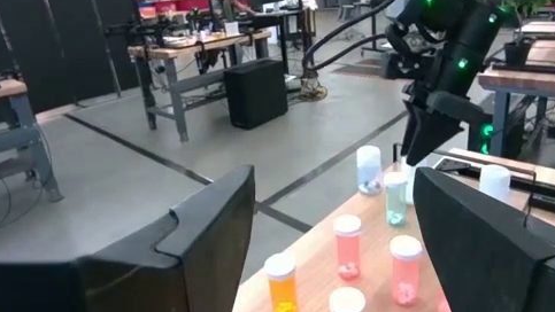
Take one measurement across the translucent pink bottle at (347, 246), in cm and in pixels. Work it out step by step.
True size ≈ 6.8 cm
Endpoints: (347, 215), (347, 280)
Size in pixels = 280 - 215 = 65 px
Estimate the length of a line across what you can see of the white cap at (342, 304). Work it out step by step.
True size ≈ 2.6 cm
Endpoints: (329, 304), (364, 304)
Size in pixels = 364 - 329 = 35 px
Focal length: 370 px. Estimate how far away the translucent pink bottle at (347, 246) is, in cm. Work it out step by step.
Depth = focal length · true size / size in pixels = 370 · 6.8 / 65 = 38.7 cm
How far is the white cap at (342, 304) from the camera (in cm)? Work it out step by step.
Depth = focal length · true size / size in pixels = 370 · 2.6 / 35 = 27.5 cm
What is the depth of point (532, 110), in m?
2.503
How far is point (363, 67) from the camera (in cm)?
564.6
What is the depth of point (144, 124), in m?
3.973
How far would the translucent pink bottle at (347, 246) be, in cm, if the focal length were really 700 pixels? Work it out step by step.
Depth = focal length · true size / size in pixels = 700 · 6.8 / 65 = 73.2 cm
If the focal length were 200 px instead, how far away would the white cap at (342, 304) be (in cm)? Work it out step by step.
Depth = focal length · true size / size in pixels = 200 · 2.6 / 35 = 14.9 cm
